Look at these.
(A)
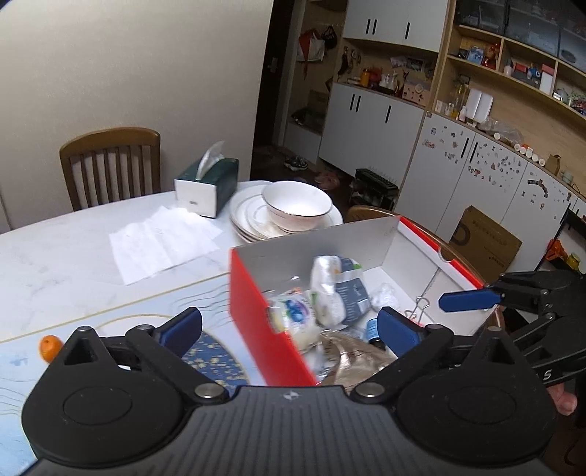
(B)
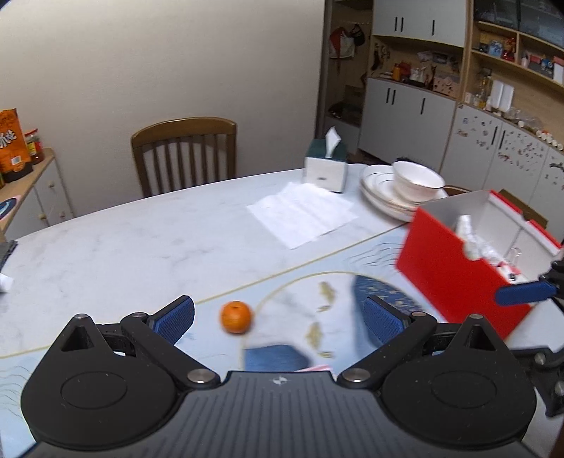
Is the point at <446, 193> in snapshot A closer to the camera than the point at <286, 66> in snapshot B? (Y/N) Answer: N
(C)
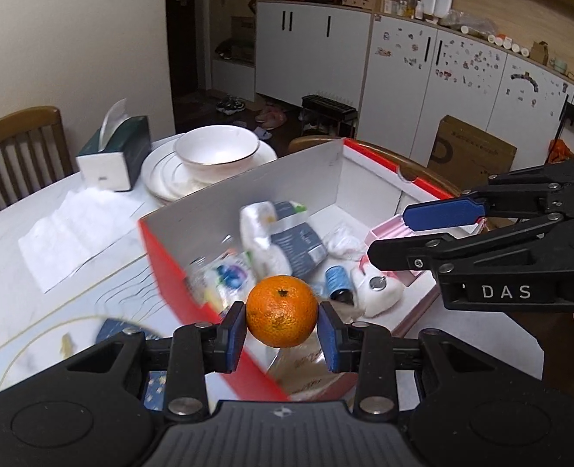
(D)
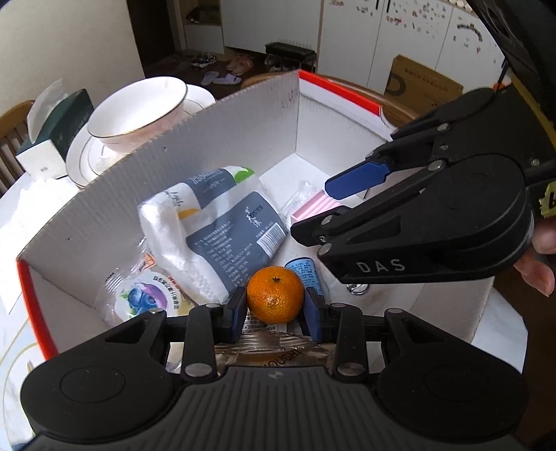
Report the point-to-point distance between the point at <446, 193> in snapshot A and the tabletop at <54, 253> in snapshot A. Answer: 203.6 centimeters
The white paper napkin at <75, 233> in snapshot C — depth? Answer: 39.7 centimeters
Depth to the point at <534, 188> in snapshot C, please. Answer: 14.1 centimeters
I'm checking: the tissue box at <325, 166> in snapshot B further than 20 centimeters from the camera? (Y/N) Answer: Y
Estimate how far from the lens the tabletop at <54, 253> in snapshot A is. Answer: 35.7 centimeters
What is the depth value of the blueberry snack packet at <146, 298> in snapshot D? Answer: 15.6 centimeters
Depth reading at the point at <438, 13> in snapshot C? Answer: 150.5 centimeters
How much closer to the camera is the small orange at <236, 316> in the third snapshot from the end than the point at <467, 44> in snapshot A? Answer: 103.2 centimeters
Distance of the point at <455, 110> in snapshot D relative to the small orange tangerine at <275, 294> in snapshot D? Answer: 15.1 centimeters
